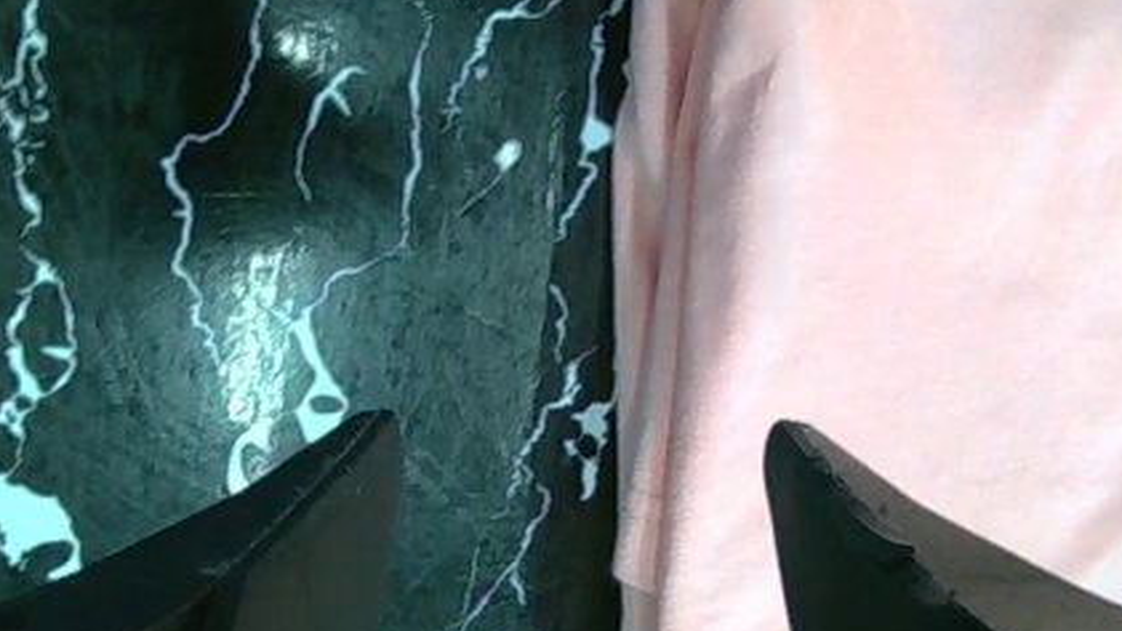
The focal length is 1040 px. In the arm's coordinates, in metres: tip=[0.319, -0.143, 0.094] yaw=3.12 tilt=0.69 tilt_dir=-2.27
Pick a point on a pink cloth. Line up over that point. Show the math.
Pink cloth: at (1022, 126)
Where the gripper would land: (402, 283)
Gap right in the image ~ 0.134 m
Gap up in the image ~ 0.031 m
Image right, in the arm's axes = (cos(yaw), sin(yaw)) = (cos(3.12), sin(3.12)) = (-1.000, 0.022)
Image up, in the arm's axes = (-sin(yaw), cos(yaw)) = (-0.022, -1.000)
Move = gap right * image right + gap up * image up = 0.134 * (-1.000, 0.022) + 0.031 * (-0.022, -1.000) = (-0.135, -0.028) m
New position = tip + move = (0.319, -0.143) + (-0.135, -0.028) = (0.184, -0.171) m
Distance to move = sqrt((-0.135)**2 + (-0.028)**2) = 0.138 m
Already lined up (within 0.02 m)? 0.138 >= 0.02, so no
